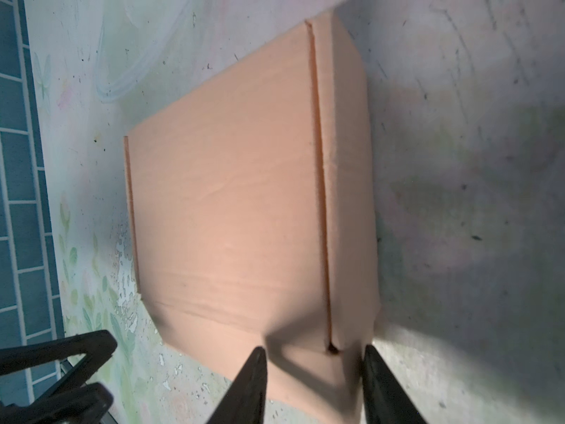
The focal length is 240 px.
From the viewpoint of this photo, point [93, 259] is 0.378 m away.
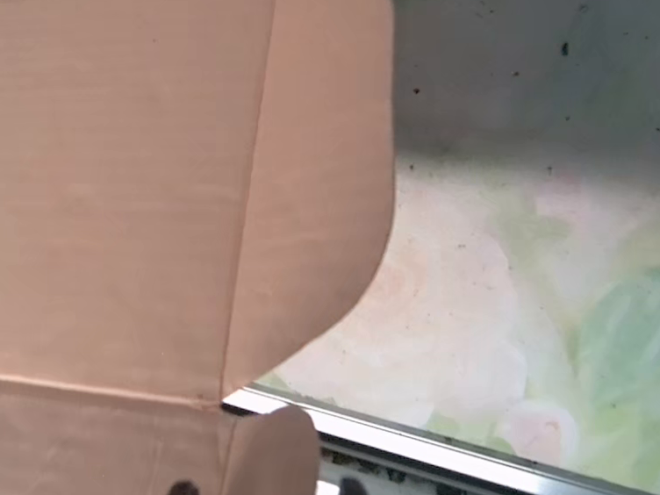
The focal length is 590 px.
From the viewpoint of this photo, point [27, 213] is 0.133 m away.
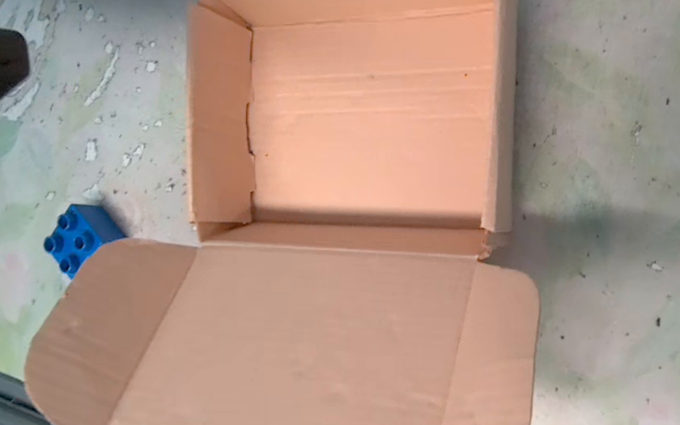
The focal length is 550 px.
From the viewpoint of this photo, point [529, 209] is 0.249 m away.
